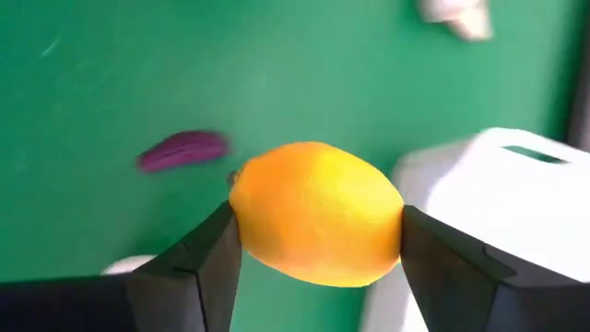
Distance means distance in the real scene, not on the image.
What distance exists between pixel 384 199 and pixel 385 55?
0.615ft

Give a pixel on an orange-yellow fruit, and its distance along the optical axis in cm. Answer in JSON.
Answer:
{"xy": [316, 224], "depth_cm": 9.1}

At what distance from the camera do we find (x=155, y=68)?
0.649 feet

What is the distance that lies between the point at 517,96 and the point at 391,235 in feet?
0.923

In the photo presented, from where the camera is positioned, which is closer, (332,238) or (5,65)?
(332,238)

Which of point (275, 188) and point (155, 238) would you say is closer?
point (275, 188)

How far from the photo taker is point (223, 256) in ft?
0.264

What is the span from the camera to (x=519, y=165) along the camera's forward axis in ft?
0.746

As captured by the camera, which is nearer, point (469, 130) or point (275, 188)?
point (275, 188)

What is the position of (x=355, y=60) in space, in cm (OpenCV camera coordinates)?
(4.7, -8.6, 24.0)

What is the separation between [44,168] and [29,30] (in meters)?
0.083

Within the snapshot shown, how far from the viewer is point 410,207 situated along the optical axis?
10.5cm

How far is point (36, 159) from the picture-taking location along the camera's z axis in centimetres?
17.8

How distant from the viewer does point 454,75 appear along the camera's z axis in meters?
0.268

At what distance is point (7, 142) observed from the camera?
0.572ft

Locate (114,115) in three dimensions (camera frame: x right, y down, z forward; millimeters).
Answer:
(-117, -33, 190)

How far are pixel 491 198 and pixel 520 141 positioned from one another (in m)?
0.100

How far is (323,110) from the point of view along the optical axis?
9.11 inches
